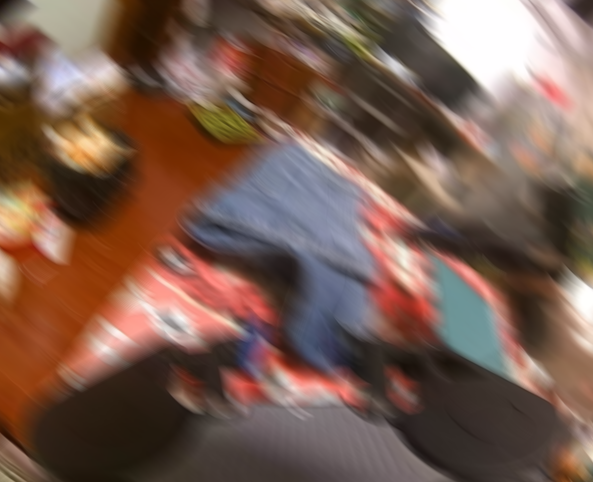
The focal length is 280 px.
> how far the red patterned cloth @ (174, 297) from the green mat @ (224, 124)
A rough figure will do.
~133 centimetres
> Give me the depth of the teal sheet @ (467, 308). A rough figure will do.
~47 centimetres
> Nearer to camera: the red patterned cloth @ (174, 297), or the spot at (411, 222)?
The red patterned cloth @ (174, 297)
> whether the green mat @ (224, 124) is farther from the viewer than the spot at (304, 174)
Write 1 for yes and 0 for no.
1
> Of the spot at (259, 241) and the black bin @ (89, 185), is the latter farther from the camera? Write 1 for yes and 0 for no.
1
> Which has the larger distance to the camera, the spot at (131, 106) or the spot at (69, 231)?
The spot at (131, 106)
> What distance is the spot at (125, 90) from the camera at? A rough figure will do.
~116 centimetres
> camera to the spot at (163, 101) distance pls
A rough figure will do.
~125 centimetres
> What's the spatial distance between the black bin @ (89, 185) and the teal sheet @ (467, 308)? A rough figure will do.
~92 centimetres
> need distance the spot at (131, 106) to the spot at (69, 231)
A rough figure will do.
~89 centimetres
